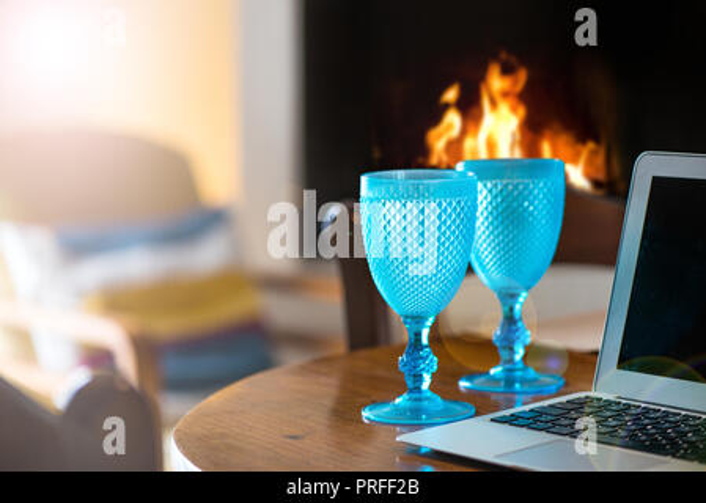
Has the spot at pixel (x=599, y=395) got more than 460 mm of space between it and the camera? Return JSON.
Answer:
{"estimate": true}
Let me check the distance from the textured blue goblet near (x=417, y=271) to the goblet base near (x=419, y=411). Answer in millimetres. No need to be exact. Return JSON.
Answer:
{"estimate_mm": 99}
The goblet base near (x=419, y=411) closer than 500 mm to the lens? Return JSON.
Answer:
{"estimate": false}
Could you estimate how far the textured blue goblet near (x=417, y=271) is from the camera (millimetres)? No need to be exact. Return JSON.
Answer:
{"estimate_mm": 1032}
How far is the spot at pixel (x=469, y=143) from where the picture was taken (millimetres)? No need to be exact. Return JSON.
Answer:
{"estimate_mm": 1354}
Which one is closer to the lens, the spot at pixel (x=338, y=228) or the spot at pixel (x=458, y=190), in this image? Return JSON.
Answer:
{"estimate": "spot at pixel (x=458, y=190)"}
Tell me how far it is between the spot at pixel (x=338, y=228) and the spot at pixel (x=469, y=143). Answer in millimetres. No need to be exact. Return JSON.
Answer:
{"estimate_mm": 134}
